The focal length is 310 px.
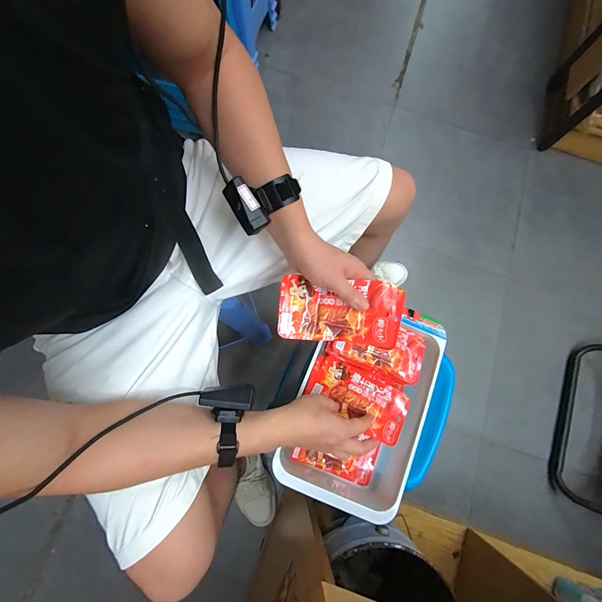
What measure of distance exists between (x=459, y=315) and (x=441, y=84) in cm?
123.3

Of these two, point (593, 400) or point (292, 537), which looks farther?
point (593, 400)

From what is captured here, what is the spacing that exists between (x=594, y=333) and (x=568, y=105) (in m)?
0.92

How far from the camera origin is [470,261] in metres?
1.18

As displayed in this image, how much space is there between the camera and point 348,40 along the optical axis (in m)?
1.46

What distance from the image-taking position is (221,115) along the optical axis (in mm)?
375

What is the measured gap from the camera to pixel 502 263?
1.19 meters

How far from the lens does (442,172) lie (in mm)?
1234

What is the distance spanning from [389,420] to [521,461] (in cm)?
86.1

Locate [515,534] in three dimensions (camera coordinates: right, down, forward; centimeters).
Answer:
(68.0, 74.2, 98.4)

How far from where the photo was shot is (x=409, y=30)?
4.518ft

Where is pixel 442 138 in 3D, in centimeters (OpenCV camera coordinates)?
(58.1, -66.6, 127.5)

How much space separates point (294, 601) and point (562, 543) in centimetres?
100.1

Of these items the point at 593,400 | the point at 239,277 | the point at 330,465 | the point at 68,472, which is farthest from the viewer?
the point at 593,400

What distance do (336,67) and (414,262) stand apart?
0.99 metres

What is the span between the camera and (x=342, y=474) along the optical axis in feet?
1.86

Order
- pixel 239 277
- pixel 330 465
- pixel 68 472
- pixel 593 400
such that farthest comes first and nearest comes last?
1. pixel 593 400
2. pixel 330 465
3. pixel 239 277
4. pixel 68 472

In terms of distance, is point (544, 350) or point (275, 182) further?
point (544, 350)

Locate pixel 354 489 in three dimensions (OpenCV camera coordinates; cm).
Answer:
(9.9, 34.8, 56.8)

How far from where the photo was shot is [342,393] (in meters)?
0.55

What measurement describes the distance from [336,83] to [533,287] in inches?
46.77

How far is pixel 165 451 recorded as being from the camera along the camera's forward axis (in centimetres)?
36.9
